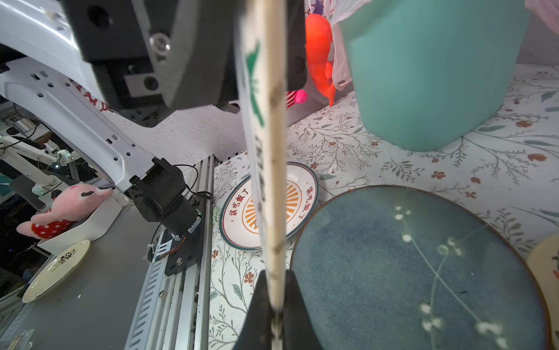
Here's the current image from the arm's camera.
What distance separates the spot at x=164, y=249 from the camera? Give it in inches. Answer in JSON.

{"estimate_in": 16.4}

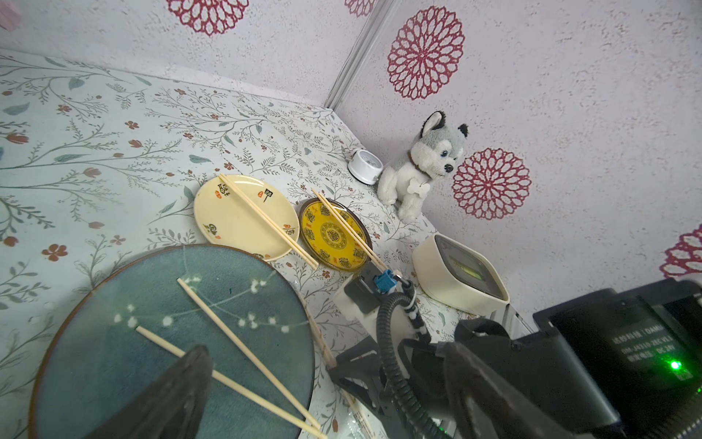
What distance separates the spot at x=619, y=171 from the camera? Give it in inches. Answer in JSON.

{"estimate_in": 18.9}

